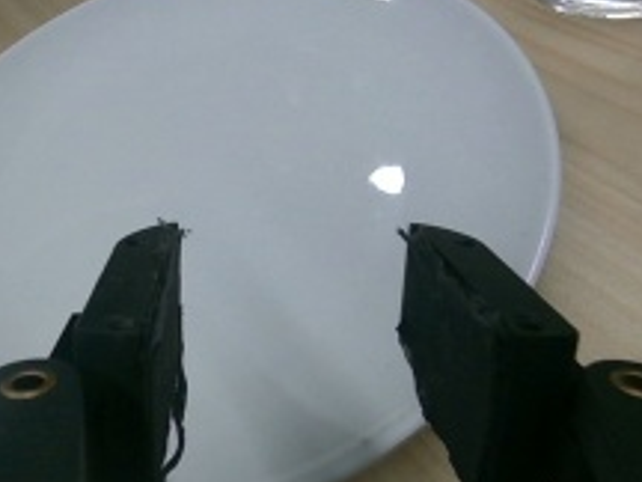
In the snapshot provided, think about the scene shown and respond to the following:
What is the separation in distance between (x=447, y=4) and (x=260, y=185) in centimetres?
8.1

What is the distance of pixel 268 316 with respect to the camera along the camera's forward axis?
6.73 inches

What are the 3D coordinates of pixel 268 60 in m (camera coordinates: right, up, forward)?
(-0.019, 0.063, 0.226)

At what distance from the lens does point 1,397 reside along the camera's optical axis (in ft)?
0.211

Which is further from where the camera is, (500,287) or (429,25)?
(429,25)

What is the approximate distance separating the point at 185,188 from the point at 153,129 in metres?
0.032

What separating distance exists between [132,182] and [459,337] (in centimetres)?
15.0

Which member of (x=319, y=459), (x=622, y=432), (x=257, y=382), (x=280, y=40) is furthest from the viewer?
(x=280, y=40)

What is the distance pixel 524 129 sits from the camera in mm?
173

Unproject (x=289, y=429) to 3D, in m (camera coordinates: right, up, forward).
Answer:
(-0.007, -0.042, 0.146)

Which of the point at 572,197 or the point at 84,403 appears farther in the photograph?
the point at 572,197

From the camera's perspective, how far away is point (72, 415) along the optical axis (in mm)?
62

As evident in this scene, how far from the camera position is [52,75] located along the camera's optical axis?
23.0 centimetres

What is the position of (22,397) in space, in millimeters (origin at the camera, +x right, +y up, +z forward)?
(-32, -17, 65)

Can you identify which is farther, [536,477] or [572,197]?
[572,197]

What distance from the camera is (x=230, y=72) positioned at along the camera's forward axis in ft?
0.743

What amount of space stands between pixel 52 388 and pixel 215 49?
0.617ft

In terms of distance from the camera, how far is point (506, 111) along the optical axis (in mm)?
179

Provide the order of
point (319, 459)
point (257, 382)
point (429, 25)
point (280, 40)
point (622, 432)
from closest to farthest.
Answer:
point (622, 432), point (319, 459), point (257, 382), point (429, 25), point (280, 40)

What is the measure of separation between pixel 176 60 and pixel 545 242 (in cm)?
14.8

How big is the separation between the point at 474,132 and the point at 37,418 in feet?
0.486

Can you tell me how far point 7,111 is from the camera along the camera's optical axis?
221 millimetres

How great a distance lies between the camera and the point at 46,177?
0.211 metres
